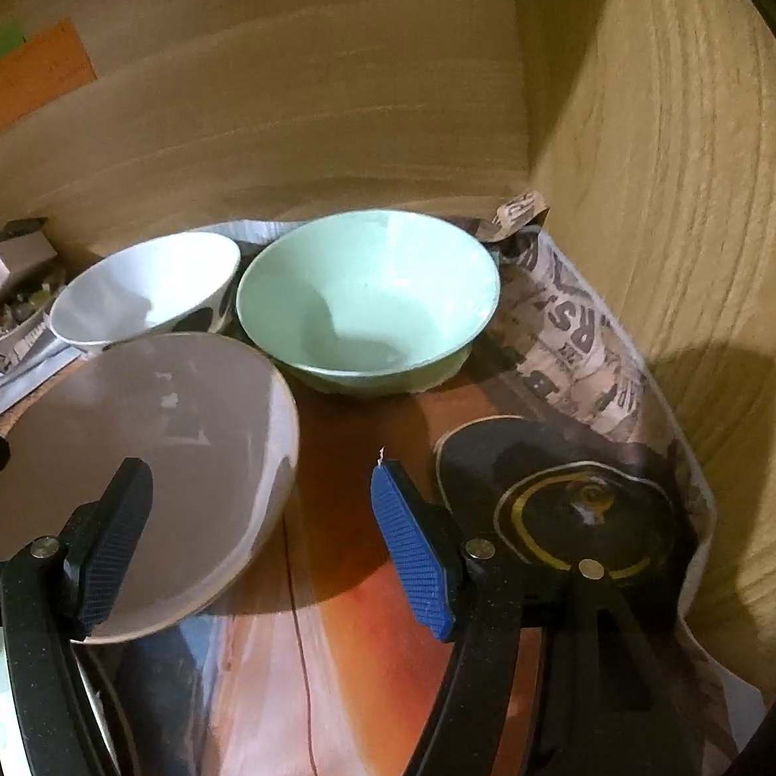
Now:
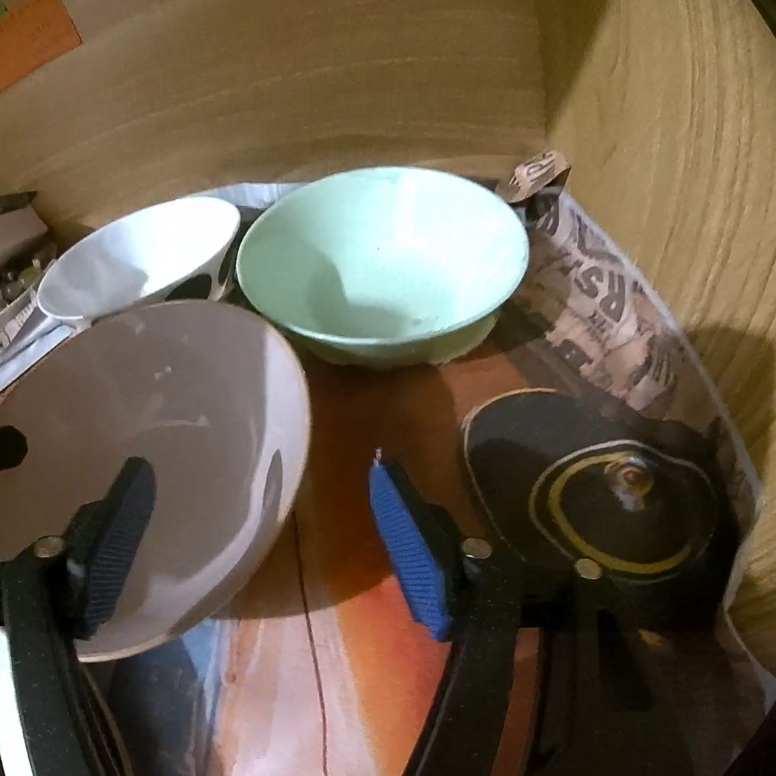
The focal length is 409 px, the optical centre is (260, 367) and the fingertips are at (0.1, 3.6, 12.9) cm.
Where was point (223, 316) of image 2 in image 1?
[223, 347]
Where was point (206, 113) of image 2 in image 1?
[211, 152]
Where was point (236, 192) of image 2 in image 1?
[237, 228]
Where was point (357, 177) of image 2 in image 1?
[349, 220]
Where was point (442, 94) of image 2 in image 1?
[431, 139]
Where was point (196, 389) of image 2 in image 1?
[198, 412]
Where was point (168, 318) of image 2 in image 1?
[172, 347]
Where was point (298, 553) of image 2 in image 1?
[287, 557]
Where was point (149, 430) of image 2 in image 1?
[154, 448]
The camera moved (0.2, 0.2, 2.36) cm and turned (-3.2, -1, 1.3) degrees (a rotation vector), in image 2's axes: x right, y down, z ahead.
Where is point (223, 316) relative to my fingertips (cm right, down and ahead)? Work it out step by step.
In image 1: (223, 347)
Lens distortion: small
Without the rotation = (223, 347) rotated by (3.2, 1, -1.3) degrees = (229, 325)
Disparity in y = 325 - 316 = 9 px, too small to triangulate
Depth by eye ≈ 17.3 cm
Right of the camera = (x - centre x) × depth / focal length = (223 - 260) × 17.3 / 409 = -1.6 cm
Down from the camera = (y - centre y) × depth / focal length = (316 - 367) × 17.3 / 409 = -2.2 cm
From the fingertips = (right, down, depth) - fingertips = (-1.6, -2.2, 17.3) - (0.1, 3.6, 12.9) = (-1.7, -5.8, 4.4) cm
Between the fingers? no
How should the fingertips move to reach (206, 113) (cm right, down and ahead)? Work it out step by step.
In image 1: (211, 152)
Lens distortion: too large to triangulate
Depth by eye ≈ 25.1 cm
Right of the camera ≈ -3.9 cm
Down from the camera ≈ -18.2 cm
From the fingertips = (right, down, depth) - fingertips = (-3.9, -18.2, 25.1) - (0.1, 3.6, 12.9) = (-4.0, -21.8, 12.2) cm
Between the fingers? no
